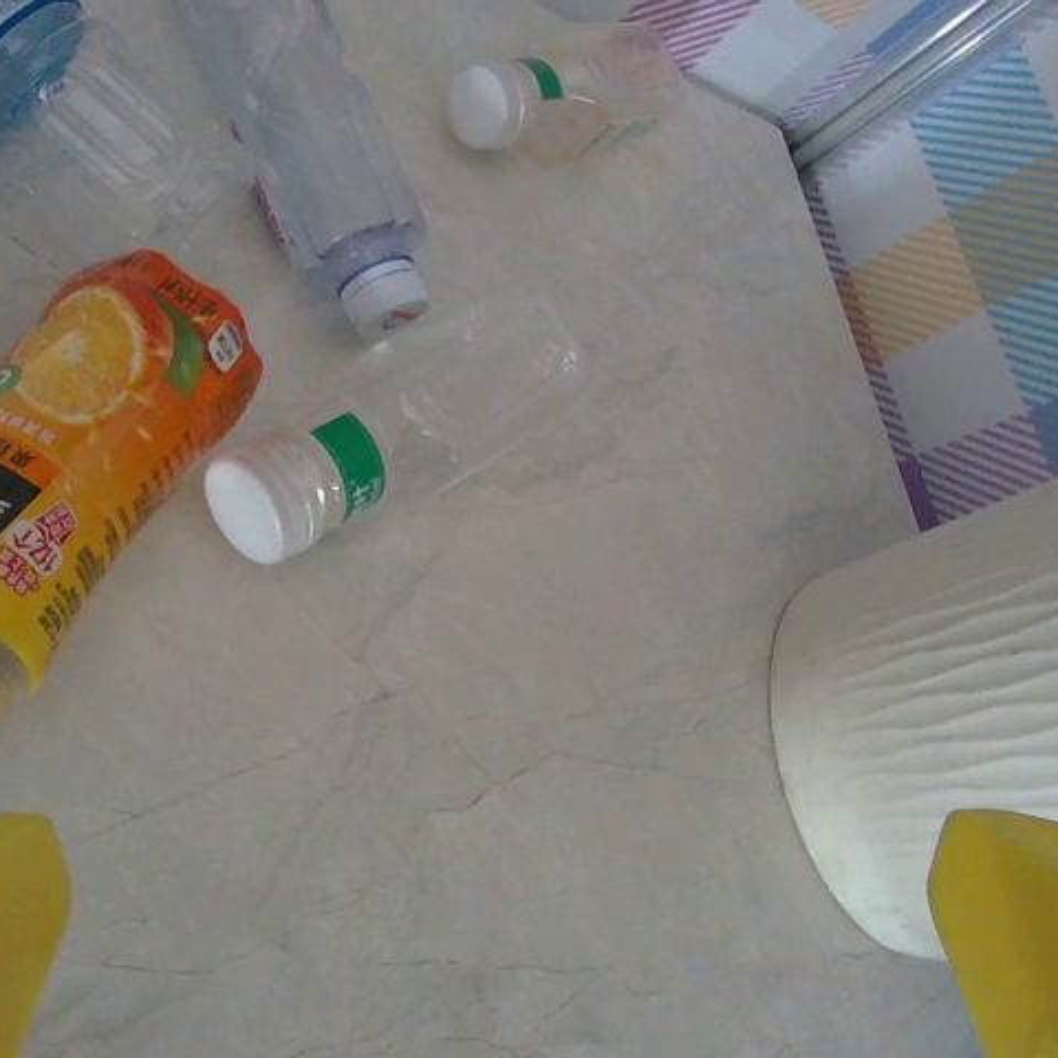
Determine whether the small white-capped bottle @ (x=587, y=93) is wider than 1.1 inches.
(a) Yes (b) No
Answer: (a)
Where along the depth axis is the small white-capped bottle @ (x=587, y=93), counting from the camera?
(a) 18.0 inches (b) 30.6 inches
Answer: (a)
